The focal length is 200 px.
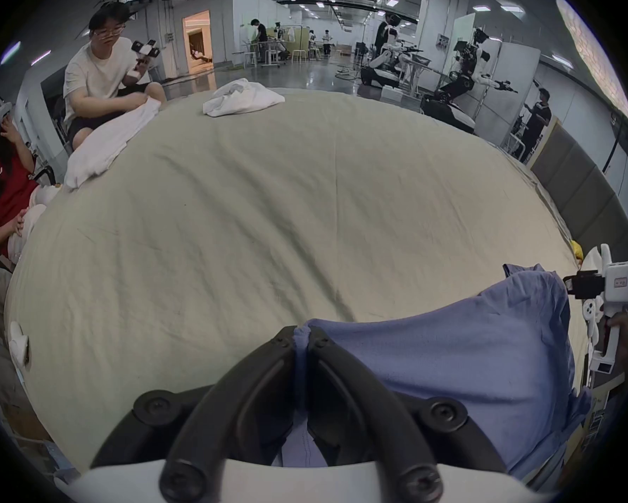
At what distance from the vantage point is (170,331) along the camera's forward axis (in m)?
0.151

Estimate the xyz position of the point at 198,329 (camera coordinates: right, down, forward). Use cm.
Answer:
(-10.8, 7.4, 15.7)

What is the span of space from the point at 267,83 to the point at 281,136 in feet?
11.032

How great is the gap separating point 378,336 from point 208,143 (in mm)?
430

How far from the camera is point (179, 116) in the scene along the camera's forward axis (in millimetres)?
433

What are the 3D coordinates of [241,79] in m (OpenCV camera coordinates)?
(-0.217, -0.529, 0.433)

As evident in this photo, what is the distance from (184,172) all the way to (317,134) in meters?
0.268

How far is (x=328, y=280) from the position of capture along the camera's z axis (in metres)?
0.196

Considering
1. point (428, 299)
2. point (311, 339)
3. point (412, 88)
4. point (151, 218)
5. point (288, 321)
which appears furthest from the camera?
point (412, 88)

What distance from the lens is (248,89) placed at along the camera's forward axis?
1.409 ft

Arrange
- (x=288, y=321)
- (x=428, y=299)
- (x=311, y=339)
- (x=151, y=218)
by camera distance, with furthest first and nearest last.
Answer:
1. (x=151, y=218)
2. (x=428, y=299)
3. (x=288, y=321)
4. (x=311, y=339)

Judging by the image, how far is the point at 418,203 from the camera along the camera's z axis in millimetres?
275

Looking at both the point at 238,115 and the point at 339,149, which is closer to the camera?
the point at 339,149

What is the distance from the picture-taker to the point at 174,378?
12.9 cm

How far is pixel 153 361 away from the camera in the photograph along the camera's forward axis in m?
0.132

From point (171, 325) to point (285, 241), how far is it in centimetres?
15.0

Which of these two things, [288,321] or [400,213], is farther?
[400,213]

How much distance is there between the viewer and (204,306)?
169 millimetres

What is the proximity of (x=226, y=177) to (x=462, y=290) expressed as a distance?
362mm

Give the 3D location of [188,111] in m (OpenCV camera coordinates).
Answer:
(-0.403, -0.450, 0.451)

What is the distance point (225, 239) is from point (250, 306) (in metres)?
0.086

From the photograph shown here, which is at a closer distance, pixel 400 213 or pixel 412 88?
pixel 400 213

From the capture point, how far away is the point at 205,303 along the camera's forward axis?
171mm
